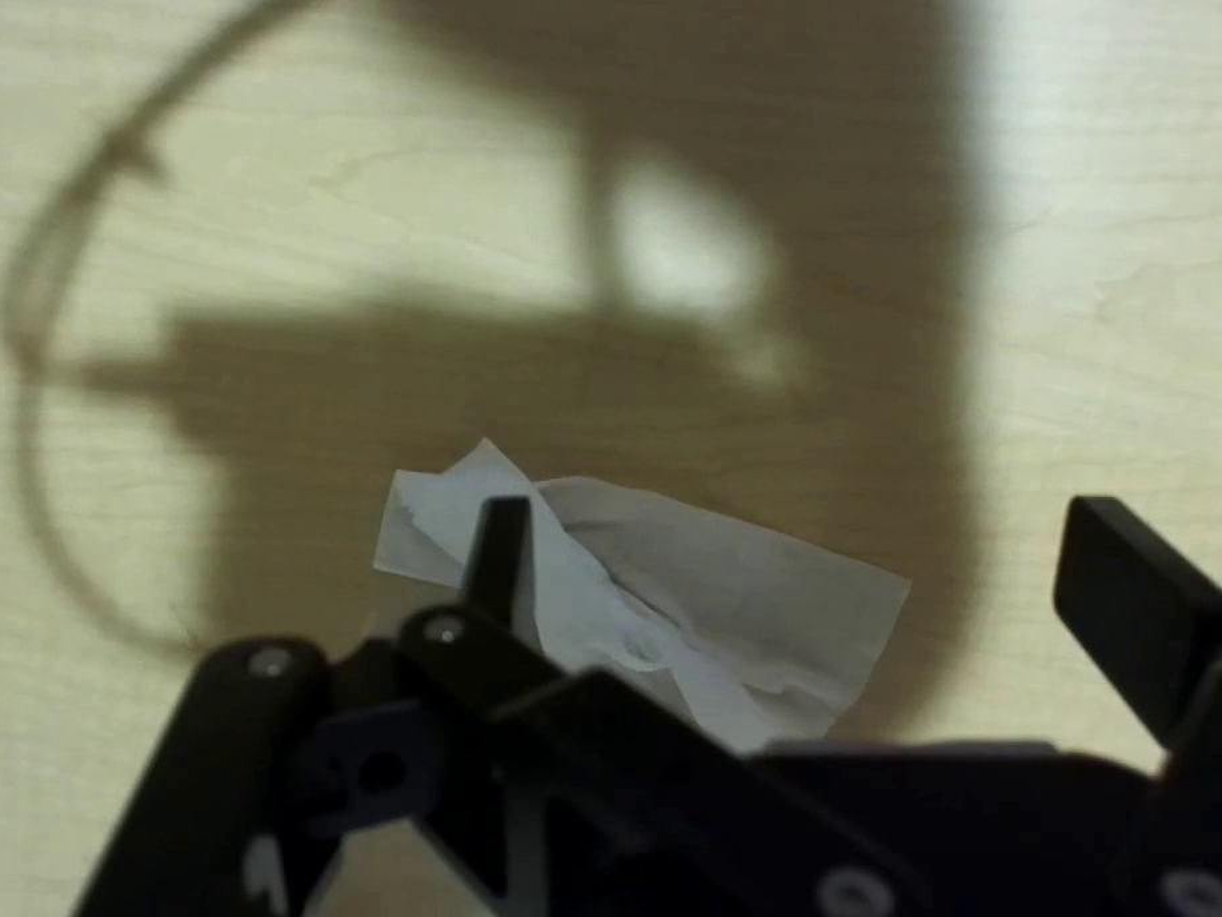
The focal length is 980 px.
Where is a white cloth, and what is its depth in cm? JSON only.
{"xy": [682, 599], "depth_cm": 31.9}
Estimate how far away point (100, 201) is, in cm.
29.2
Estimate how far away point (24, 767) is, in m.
0.331
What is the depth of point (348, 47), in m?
0.282
